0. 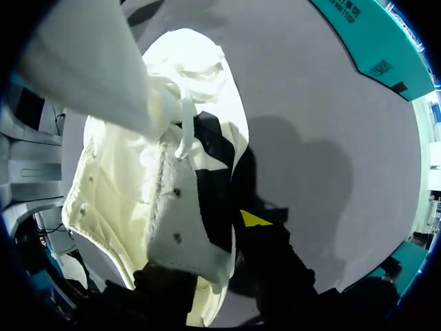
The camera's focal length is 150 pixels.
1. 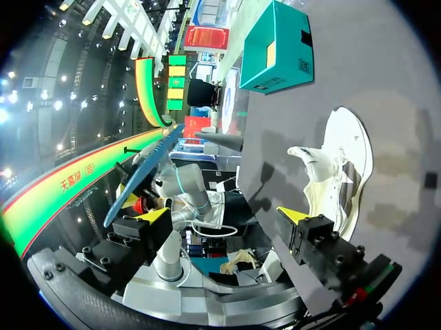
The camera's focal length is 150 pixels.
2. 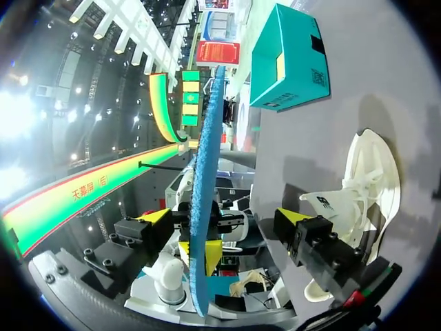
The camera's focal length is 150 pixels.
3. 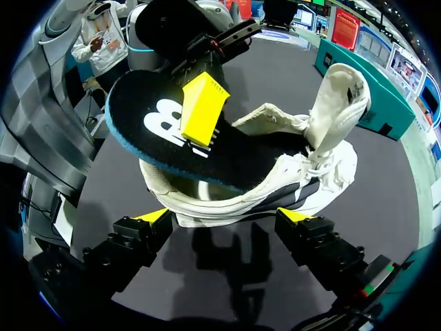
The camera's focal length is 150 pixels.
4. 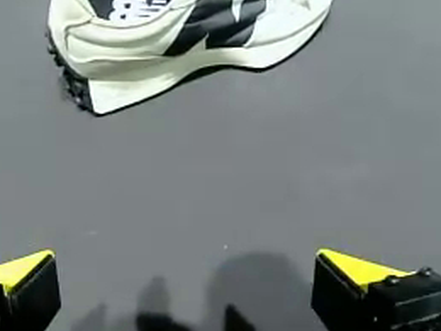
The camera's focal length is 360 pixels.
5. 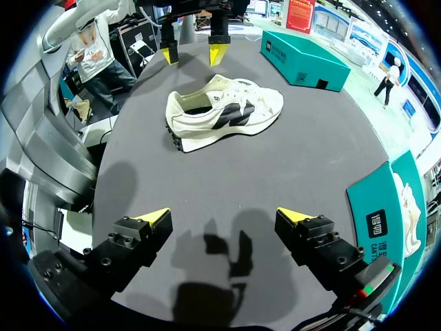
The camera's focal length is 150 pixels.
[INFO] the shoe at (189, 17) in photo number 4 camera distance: 253 mm.
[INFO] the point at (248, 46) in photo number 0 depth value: 148 mm.
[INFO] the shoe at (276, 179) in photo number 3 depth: 96 mm.
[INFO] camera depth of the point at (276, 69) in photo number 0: 143 mm.
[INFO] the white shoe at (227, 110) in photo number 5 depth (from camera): 264 mm.
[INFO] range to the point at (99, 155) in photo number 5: 629 mm.
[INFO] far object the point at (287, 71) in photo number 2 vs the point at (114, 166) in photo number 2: The point at (114, 166) in photo number 2.
